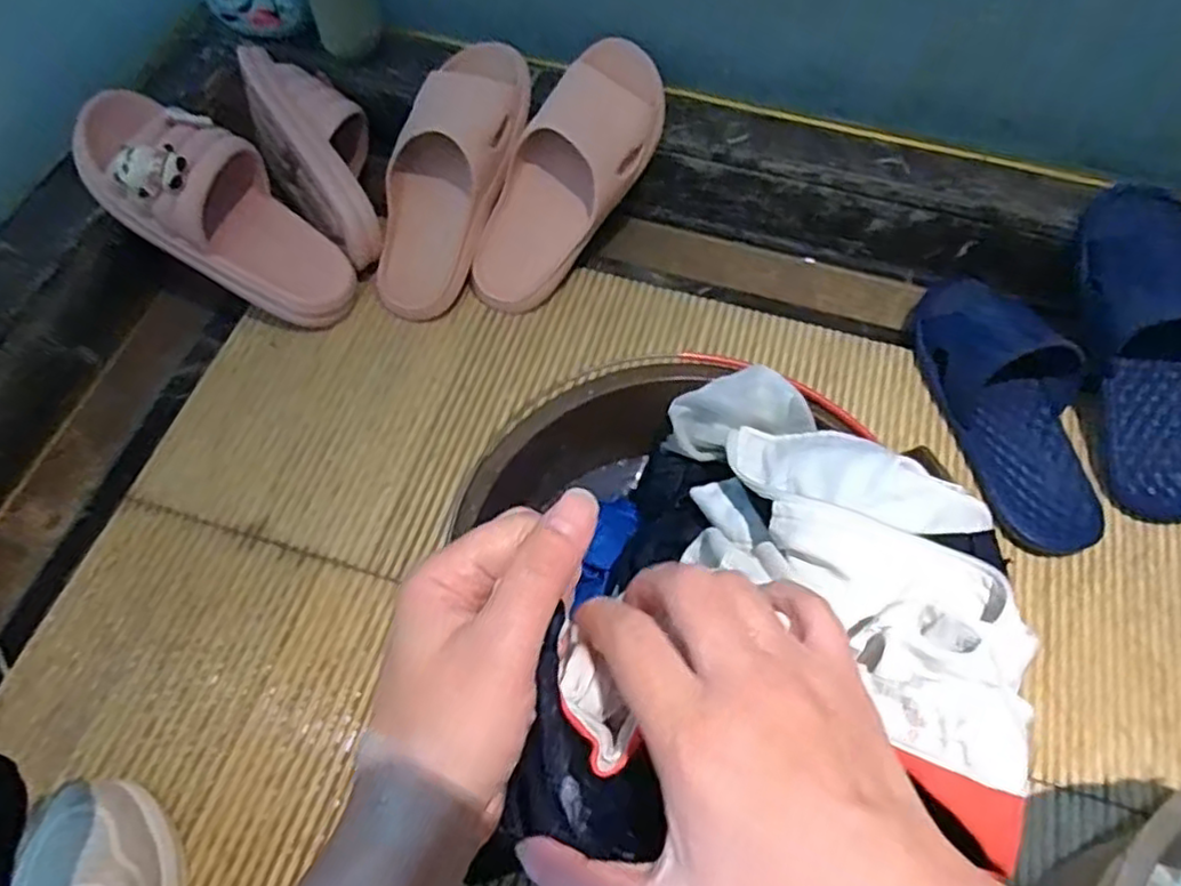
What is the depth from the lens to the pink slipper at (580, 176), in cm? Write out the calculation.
Edges: (649, 56), (479, 298)
Real size parallel to the image plane ≈ 26.8 cm
Apparent size = √((649 − 479)² + (298 − 56)²) = 296 px
Focal length ≈ 750 px
Distance from the camera = focal length × real size ÷ apparent size = 750 × 26.8 ÷ 296 = 67.9 cm
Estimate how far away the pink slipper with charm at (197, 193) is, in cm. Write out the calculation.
Edges: (76, 117), (356, 287)
Real size parallel to the image plane ≈ 27.7 cm
Apparent size = √((356 − 76)² + (287 − 117)²) = 328 px
Distance from the camera = focal length × real size ÷ apparent size = 750 × 27.7 ÷ 328 = 63.3 cm
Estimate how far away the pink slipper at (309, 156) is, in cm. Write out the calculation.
Edges: (240, 44), (363, 270)
Real size parallel to the image plane ≈ 24.3 cm
Apparent size = √((363 − 240)² + (270 − 44)²) = 257 px
Distance from the camera = focal length × real size ÷ apparent size = 750 × 24.3 ÷ 257 = 70.9 cm
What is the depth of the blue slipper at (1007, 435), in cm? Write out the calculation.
Edges: (947, 280), (1085, 550)
Real size parallel to the image plane ≈ 25.7 cm
Apparent size = √((1085 − 947)² + (550 − 280)²) = 303 px
Distance from the camera = focal length × real size ÷ apparent size = 750 × 25.7 ÷ 303 = 63.6 cm
